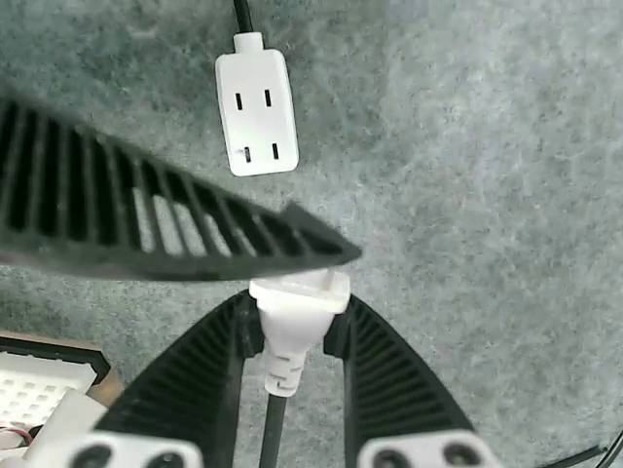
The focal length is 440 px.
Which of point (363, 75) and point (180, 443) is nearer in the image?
point (180, 443)

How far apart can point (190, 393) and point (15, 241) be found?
0.150 feet

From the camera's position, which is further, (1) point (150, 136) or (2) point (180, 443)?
(1) point (150, 136)

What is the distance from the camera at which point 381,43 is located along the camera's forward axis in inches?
7.55

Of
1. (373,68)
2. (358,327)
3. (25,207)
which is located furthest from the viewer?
(373,68)

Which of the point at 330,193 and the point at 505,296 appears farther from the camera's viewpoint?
the point at 505,296

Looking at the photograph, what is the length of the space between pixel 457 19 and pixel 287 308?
5.87 inches

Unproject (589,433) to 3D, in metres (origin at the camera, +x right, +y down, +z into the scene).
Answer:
(0.183, 0.134, 0.297)

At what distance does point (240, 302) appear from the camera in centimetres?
12.1

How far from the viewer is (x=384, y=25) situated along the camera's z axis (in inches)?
7.45

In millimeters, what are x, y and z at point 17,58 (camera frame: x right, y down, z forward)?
(-130, -76, 188)

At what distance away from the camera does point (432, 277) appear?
240 mm

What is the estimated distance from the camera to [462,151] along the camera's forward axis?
0.700 feet

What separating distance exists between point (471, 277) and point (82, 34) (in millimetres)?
220

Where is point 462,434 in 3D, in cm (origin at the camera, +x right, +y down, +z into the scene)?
(2.5, 3.5, 7.9)

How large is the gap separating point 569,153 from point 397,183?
8.6cm

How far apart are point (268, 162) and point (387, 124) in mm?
60

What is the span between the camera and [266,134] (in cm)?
18.4

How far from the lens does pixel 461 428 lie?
0.271ft

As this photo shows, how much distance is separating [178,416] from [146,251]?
35mm

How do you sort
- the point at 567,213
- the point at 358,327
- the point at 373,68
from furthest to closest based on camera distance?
the point at 567,213, the point at 373,68, the point at 358,327

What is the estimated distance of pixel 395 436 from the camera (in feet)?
0.263

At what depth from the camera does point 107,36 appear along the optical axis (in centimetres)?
18.6
